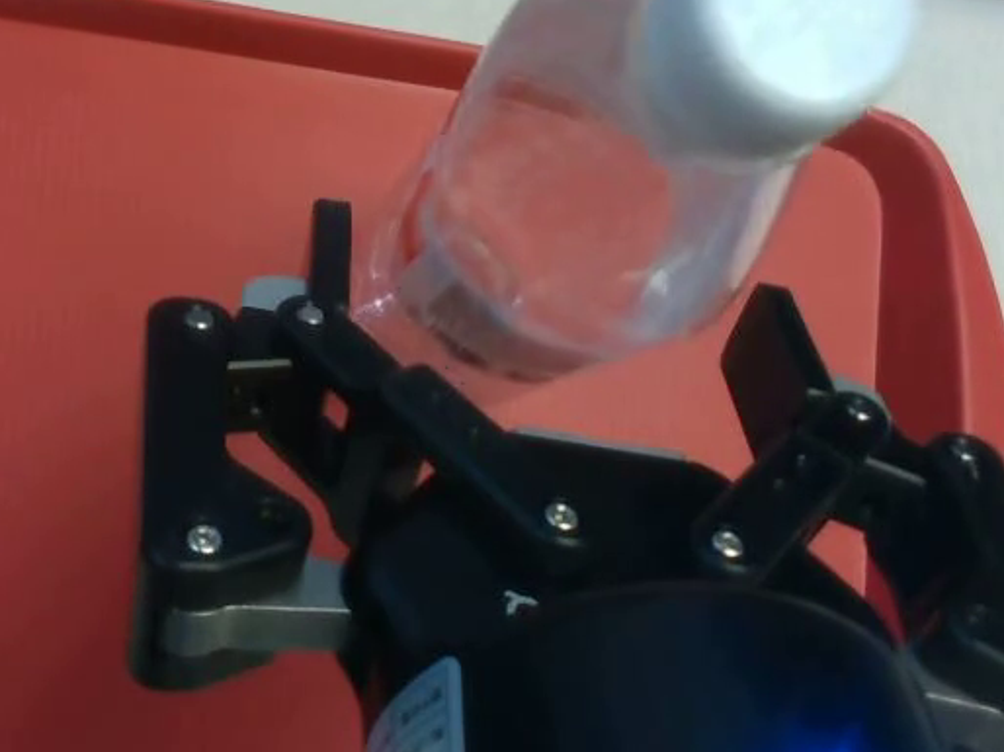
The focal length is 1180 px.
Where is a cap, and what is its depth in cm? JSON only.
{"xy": [764, 45], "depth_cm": 15.4}
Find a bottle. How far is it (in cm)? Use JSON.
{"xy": [596, 196], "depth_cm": 18.5}
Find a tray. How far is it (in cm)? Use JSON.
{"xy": [18, 157], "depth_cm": 35.5}
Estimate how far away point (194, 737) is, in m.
0.350
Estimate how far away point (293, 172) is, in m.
0.370
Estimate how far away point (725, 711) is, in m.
0.118
